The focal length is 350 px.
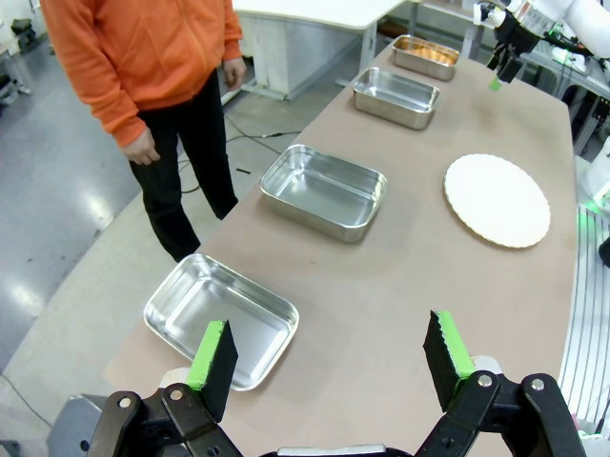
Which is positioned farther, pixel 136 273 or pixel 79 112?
pixel 79 112

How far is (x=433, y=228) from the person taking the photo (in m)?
0.549

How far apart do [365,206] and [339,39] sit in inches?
90.67

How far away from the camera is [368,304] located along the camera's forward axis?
47.6cm

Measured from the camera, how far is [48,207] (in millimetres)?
1753

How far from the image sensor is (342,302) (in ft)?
1.573

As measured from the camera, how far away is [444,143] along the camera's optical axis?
0.674 metres

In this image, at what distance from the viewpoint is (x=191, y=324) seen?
45.9 centimetres

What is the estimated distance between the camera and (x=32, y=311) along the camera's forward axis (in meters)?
1.376

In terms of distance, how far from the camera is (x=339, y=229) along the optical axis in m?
0.505

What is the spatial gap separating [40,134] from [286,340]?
9.808 feet

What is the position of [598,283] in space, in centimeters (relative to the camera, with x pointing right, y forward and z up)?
(72.4, 62.5, -12.3)

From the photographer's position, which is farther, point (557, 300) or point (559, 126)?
point (559, 126)

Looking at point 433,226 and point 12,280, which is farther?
point 12,280

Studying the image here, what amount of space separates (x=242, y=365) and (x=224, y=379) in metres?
0.337

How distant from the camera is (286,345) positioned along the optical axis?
1.372 ft

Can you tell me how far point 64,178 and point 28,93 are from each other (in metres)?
2.034

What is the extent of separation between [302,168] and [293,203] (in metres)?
0.071

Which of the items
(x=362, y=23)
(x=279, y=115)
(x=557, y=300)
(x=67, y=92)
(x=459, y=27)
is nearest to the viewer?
(x=557, y=300)

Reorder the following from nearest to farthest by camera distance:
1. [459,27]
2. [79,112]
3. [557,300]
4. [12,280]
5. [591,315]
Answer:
[557,300]
[591,315]
[12,280]
[79,112]
[459,27]

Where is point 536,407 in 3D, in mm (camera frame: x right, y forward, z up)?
(66, 73, -49)

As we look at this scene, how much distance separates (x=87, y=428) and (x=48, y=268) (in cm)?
118.7

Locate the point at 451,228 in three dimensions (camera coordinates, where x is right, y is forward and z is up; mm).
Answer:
(247, 549, 8)
